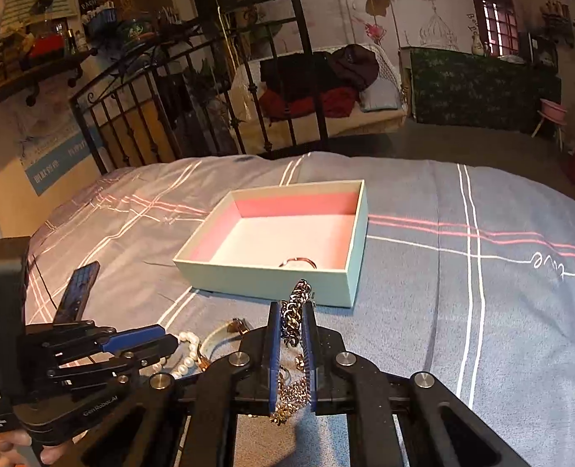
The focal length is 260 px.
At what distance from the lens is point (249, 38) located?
1.787m

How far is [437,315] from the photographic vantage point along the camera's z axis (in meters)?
0.197

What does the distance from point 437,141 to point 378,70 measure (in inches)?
28.04

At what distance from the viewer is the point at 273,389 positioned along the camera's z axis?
6.7 cm

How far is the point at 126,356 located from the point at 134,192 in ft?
1.880

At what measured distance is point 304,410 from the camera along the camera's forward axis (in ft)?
0.525

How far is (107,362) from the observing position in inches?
4.77

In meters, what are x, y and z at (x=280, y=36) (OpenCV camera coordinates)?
(-0.071, -1.982, 2.027)

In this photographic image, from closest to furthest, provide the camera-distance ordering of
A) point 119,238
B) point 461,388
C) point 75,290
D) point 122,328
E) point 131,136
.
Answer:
1. point 461,388
2. point 122,328
3. point 75,290
4. point 119,238
5. point 131,136

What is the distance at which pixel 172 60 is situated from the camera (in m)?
0.819

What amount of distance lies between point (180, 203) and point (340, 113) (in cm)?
115.7

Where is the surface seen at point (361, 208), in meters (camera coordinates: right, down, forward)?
(0.082, -0.028, 0.274)

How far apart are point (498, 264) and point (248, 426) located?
0.970 feet

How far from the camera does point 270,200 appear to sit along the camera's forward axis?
366mm

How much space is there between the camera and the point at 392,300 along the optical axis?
224mm

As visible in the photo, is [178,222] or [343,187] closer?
[343,187]

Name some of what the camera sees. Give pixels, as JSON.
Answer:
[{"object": "ring", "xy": [298, 262]}]

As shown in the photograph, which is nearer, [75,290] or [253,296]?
[253,296]
